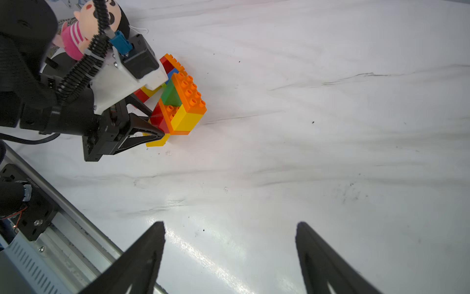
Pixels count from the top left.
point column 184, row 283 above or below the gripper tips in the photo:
Below.
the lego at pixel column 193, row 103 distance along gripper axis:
15.7 centimeters.
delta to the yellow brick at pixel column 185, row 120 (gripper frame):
Left 6.6 centimeters, up 0.6 centimeters, forward 16.1 centimeters.
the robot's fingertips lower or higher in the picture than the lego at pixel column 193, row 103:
Lower.
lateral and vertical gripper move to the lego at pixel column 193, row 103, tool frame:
Left 5.1 centimeters, up 3.1 centimeters.
